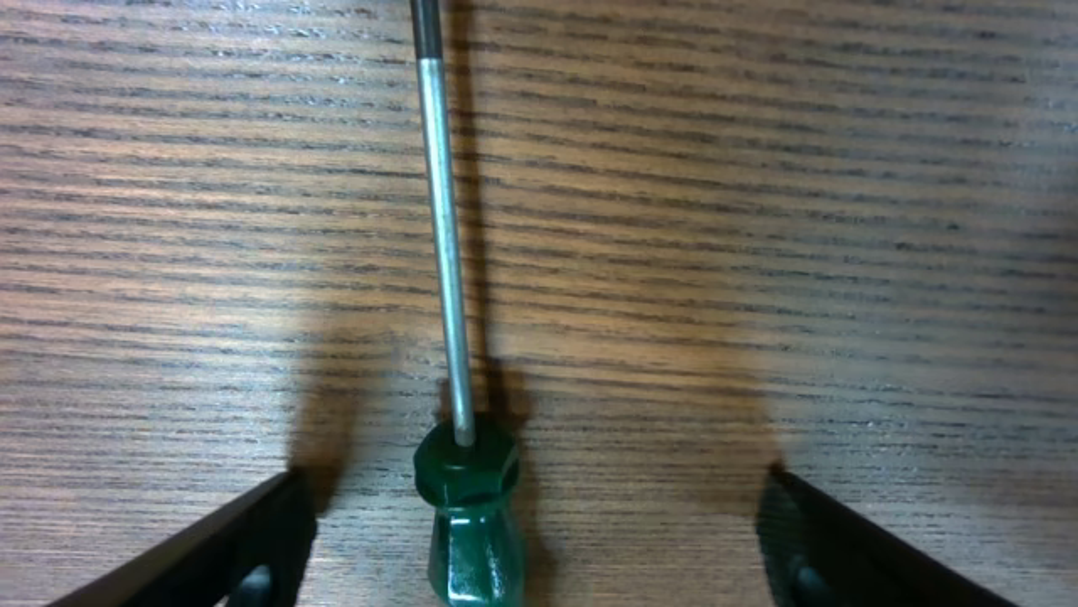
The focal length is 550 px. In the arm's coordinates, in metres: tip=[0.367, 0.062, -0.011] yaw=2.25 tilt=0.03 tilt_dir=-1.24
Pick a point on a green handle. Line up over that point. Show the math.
Green handle: at (465, 474)
Where the gripper would land: (534, 498)
Offset right in the image: about -0.009 m
Offset up in the image: about 0.016 m
Image right, in the arm's axes = (cos(yaw), sin(yaw)) = (cos(2.25), sin(2.25)) = (-0.628, 0.778)
Image up, in the arm's axes = (-sin(yaw), cos(yaw)) = (-0.778, -0.628)
Move = offset right * image right + offset up * image up = -0.009 * (-0.628, 0.778) + 0.016 * (-0.778, -0.628) = (-0.007, -0.017) m
New position = tip + move = (0.367, 0.062) + (-0.007, -0.017) = (0.360, 0.045) m
Length of the move = sqrt((-0.007)^2 + (-0.017)^2) = 0.018 m
Lined up to begin with (within 0.02 m)? 0.018 < 0.02, so yes
